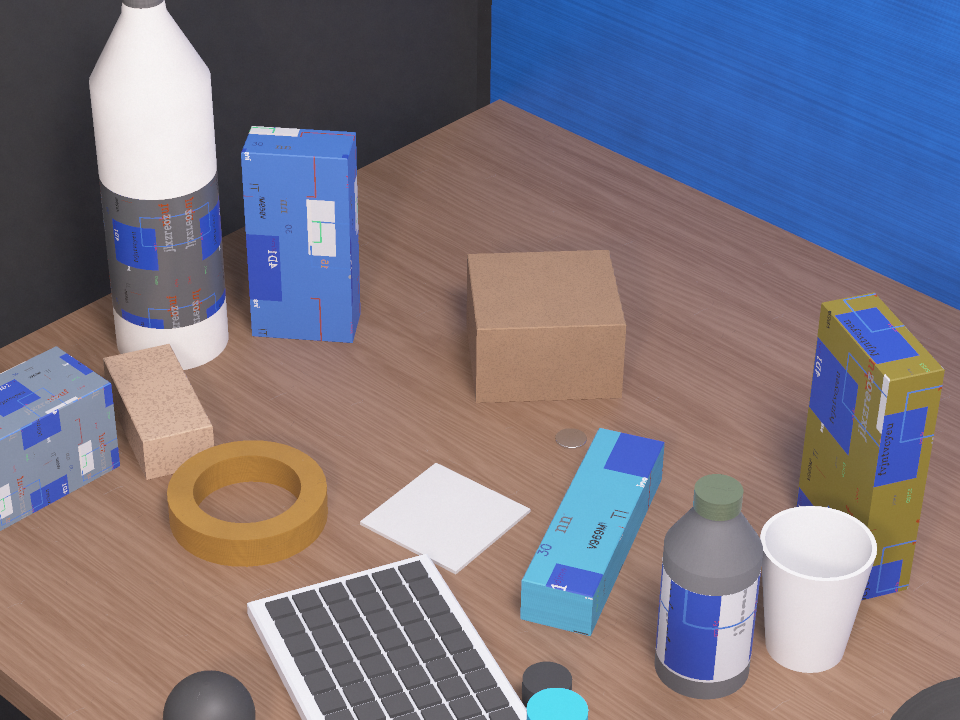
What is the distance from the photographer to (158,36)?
4.996 feet

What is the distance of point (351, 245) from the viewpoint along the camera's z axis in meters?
1.649

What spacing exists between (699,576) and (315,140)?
49.9 centimetres

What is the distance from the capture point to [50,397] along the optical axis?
1.503m

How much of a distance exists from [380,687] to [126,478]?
0.302 meters

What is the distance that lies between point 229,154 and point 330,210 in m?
0.263

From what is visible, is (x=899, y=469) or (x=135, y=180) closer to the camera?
(x=899, y=469)

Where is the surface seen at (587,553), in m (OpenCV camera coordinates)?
(0.072, 0.130, 1.434)

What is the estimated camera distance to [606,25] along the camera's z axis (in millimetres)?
1887

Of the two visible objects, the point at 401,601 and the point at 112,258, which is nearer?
the point at 401,601

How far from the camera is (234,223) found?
1.898m

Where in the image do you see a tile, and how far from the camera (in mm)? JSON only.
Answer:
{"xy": [445, 517], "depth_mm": 1515}

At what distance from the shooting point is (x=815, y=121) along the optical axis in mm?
1765

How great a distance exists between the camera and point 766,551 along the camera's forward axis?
4.448 ft

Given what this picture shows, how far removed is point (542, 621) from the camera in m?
1.426

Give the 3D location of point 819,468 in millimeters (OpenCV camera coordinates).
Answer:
(233, 74, 1466)

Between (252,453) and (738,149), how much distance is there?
1.801ft

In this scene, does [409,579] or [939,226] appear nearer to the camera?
[409,579]
